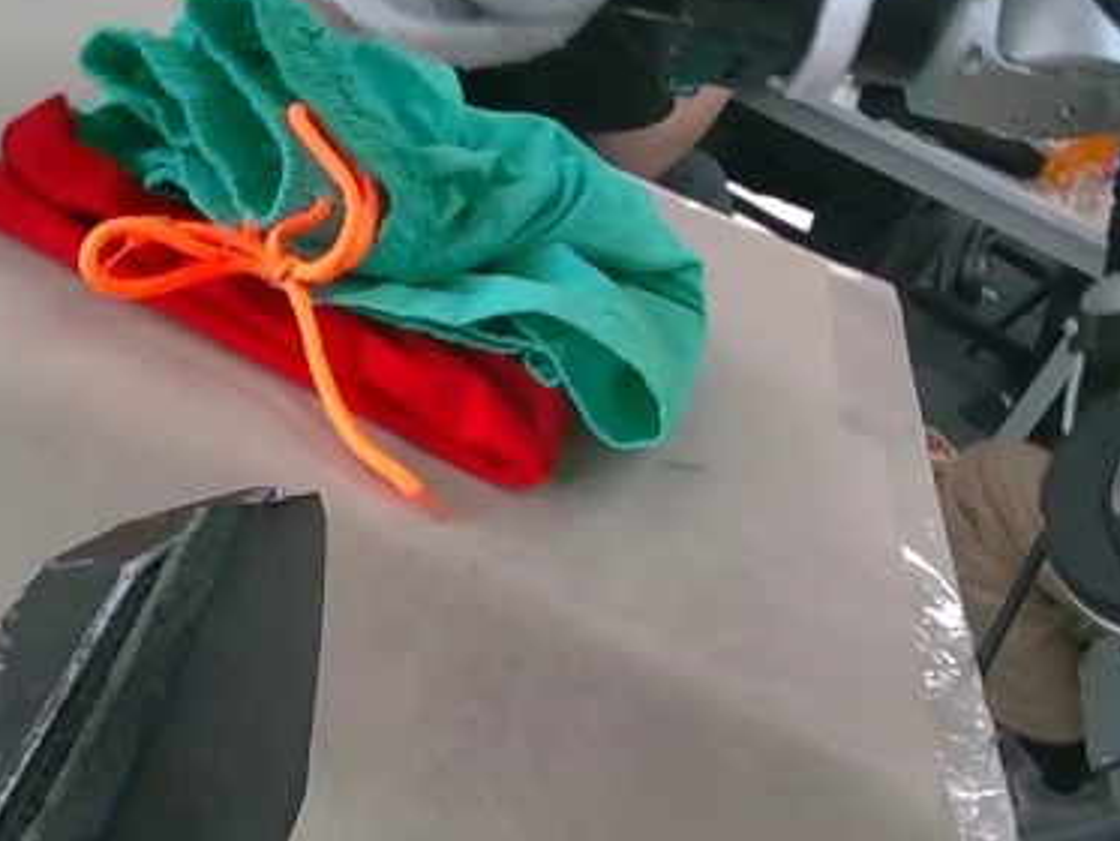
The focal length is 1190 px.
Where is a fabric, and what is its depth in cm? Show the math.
Location: (520, 247)
Edge pixels: (109, 30), (701, 356)
Size in the image = √((701 - 109)² + (356 - 30)²) = 676 px
Real size ≈ 21.4 cm
Distance from the camera = focal length · real size / size in the image = 1190 · 21.4 / 676 = 37.7 cm
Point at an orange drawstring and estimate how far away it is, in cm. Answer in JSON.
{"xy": [214, 250], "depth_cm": 33.5}
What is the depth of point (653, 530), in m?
0.363
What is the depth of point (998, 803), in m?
0.318
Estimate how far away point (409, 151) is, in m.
0.354
